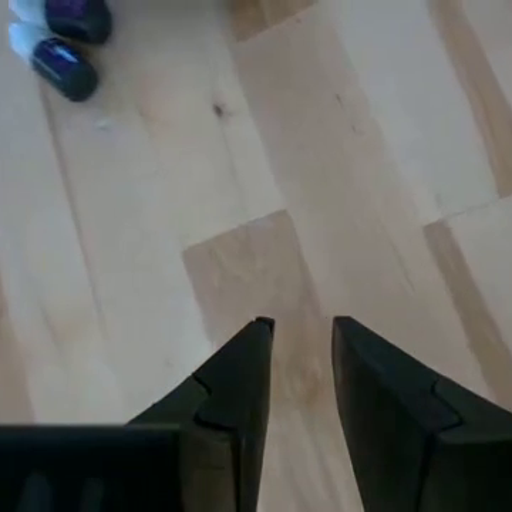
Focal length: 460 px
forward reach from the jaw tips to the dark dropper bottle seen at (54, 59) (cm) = 11.5
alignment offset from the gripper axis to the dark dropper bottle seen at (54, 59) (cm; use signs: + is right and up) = (-9.8, 6.9)
